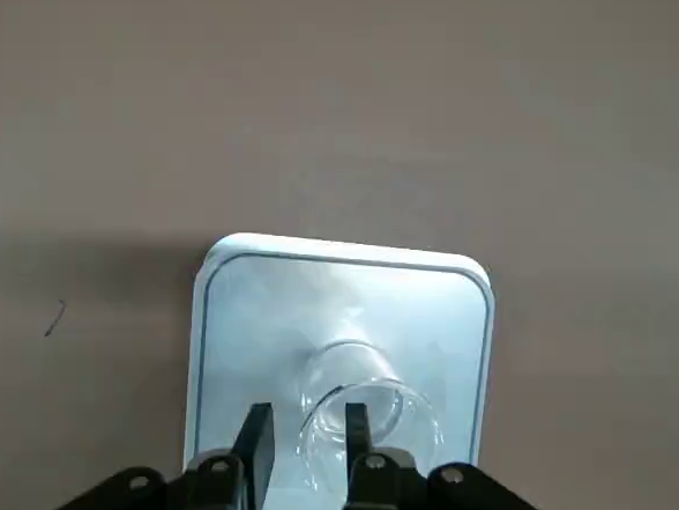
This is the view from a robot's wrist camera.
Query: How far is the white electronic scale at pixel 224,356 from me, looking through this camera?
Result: around 20.5 cm
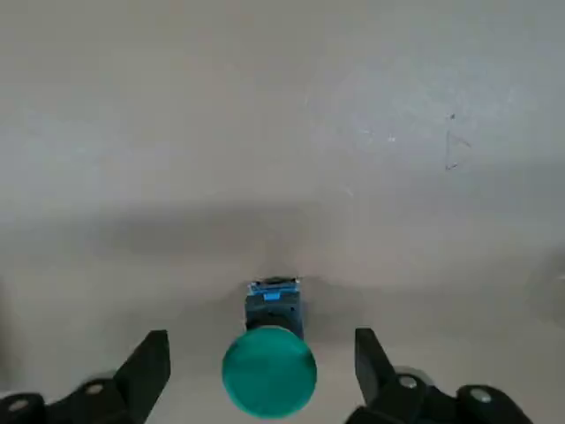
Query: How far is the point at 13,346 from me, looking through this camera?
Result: around 22.2 cm
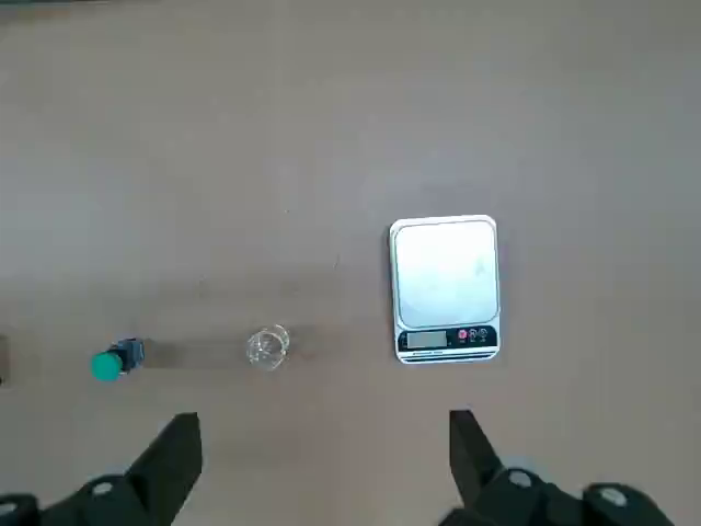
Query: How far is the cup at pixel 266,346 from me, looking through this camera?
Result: around 61.2 cm
